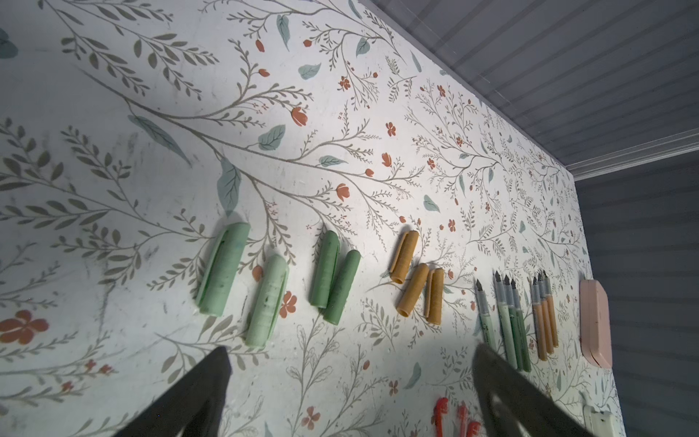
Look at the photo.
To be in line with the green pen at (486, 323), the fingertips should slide 0.176 metres to the right.
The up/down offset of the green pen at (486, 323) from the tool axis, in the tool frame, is 0.166 metres down.
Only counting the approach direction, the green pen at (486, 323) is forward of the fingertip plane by 0.160 metres.
